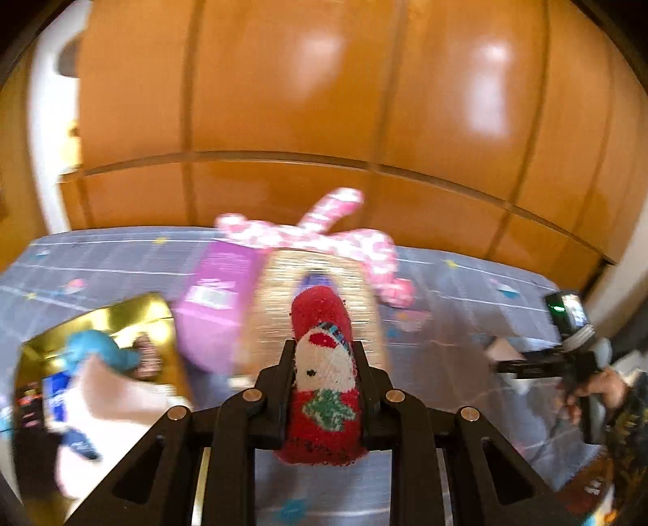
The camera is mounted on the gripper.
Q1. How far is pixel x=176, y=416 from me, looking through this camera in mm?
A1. 61 millimeters

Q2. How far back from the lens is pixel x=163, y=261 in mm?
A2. 389 millimeters

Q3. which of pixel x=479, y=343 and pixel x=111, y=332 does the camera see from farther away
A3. Pixel x=479, y=343

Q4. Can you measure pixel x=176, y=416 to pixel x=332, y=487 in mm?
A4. 191 millimeters

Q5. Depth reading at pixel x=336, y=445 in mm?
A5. 67 millimeters

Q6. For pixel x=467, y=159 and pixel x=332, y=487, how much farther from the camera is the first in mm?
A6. 253 millimeters

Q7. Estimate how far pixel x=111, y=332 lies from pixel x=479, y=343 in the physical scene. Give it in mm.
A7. 548 millimeters

